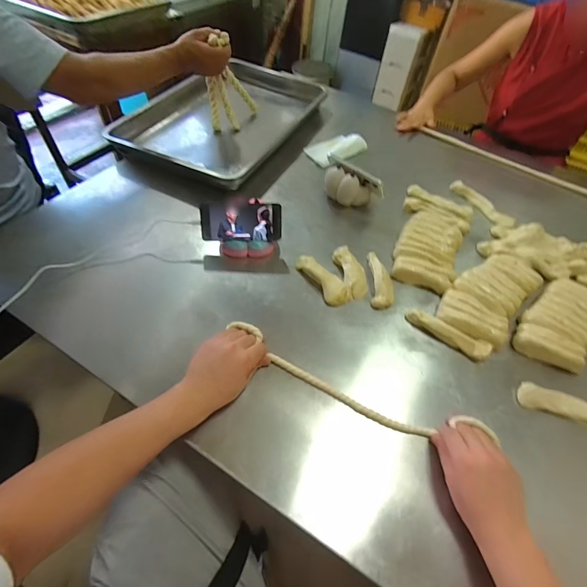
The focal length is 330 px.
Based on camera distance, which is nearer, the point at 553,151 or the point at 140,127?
the point at 140,127

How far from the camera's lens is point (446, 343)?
1.954 ft

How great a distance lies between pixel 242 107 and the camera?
1004mm

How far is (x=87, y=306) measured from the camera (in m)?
0.667

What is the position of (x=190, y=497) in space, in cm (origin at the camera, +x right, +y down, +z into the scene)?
(-15.7, 30.8, 49.7)

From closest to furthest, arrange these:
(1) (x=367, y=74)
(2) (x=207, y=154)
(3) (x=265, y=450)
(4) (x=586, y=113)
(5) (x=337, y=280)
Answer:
(3) (x=265, y=450) < (5) (x=337, y=280) < (2) (x=207, y=154) < (4) (x=586, y=113) < (1) (x=367, y=74)

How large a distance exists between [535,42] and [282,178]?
0.936m

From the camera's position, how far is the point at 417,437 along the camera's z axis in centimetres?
49.5

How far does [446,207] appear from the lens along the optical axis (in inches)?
32.69

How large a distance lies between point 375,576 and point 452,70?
58.73 inches

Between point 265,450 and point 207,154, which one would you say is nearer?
point 265,450

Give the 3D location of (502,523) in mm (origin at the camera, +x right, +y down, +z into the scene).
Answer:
(241, 266, 379)

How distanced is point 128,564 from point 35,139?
2.423 m

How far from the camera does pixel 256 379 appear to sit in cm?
54.2

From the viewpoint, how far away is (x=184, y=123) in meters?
0.993

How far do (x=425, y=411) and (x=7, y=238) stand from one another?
1.133 metres

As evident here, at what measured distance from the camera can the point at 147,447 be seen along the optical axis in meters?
0.419

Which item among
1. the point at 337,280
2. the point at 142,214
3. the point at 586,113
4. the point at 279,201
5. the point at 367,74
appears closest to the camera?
the point at 337,280

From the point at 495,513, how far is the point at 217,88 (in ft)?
3.600

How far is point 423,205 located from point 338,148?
278 millimetres

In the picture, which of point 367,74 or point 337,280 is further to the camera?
point 367,74

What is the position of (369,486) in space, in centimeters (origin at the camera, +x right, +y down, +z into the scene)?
(10.8, 27.2, 46.2)

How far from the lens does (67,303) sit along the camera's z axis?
0.655 m
